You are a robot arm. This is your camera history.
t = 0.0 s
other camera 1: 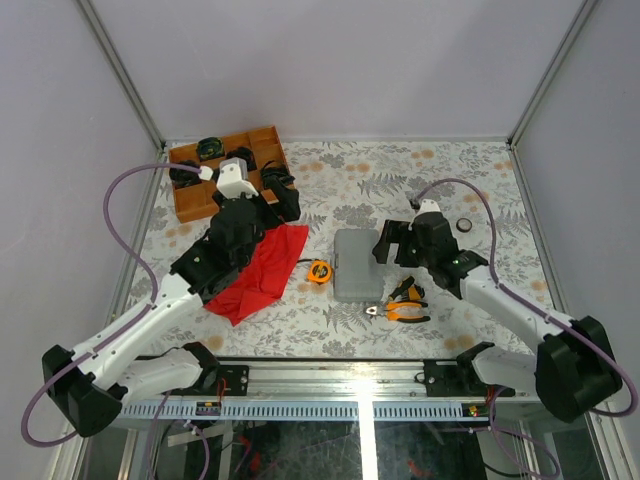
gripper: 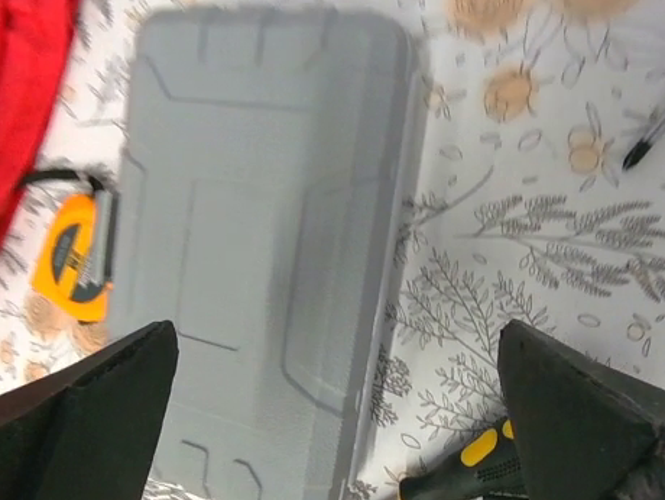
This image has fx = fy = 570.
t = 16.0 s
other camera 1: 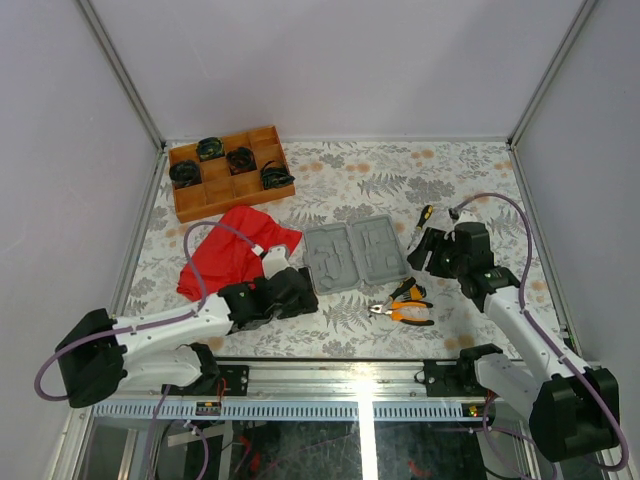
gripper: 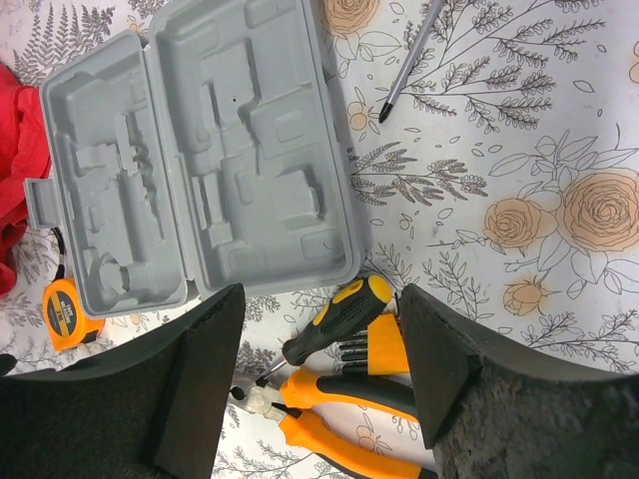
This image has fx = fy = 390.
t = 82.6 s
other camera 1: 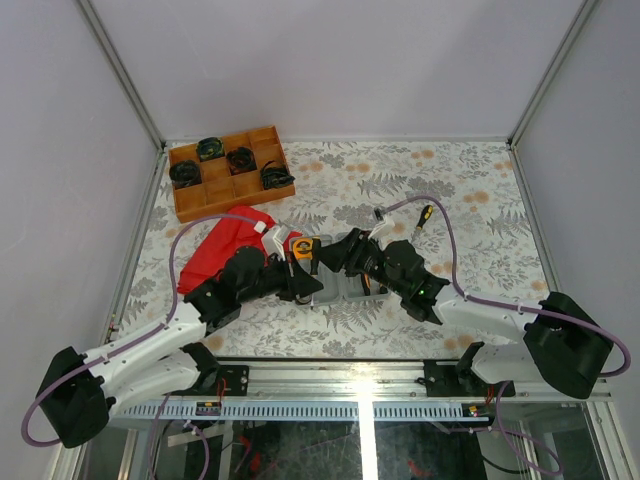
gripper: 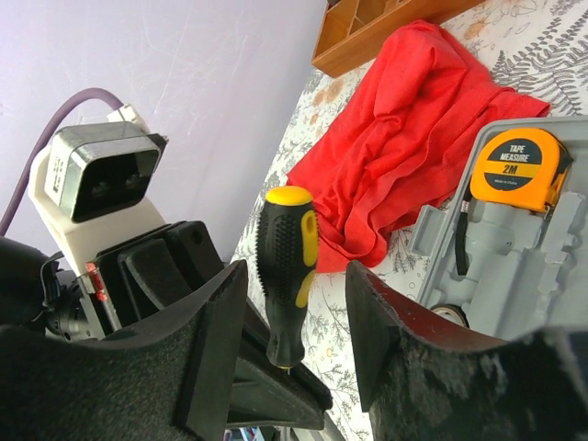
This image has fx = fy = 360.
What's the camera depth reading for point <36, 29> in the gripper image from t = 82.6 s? 504 millimetres
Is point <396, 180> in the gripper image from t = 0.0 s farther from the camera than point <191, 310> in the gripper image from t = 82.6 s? yes
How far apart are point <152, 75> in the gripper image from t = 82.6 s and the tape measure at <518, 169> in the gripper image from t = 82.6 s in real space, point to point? 553 millimetres
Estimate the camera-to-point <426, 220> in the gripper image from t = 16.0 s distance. 222 millimetres
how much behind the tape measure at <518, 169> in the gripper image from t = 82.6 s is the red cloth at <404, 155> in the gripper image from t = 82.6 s 106 millimetres
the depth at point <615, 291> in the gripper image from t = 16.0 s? 187 millimetres
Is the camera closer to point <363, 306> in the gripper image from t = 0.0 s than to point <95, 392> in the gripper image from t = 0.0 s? no
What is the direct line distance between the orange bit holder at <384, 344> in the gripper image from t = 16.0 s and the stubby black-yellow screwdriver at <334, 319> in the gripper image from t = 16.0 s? 35 millimetres
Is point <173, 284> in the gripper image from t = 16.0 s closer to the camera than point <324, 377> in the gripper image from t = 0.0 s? no
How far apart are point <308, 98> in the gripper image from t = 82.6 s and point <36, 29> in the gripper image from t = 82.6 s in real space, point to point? 411 millimetres
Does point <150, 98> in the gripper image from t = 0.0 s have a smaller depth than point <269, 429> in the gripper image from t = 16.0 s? yes
